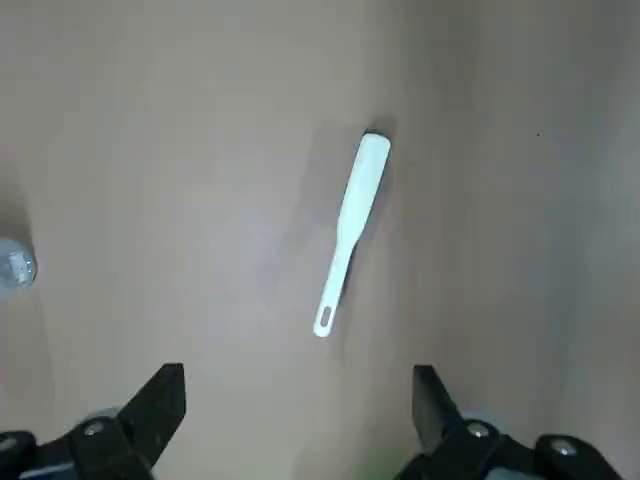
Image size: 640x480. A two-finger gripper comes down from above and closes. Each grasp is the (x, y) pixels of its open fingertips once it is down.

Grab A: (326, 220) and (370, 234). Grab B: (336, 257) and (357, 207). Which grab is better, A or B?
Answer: A

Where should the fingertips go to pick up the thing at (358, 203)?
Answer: [[329, 225], [366, 236]]

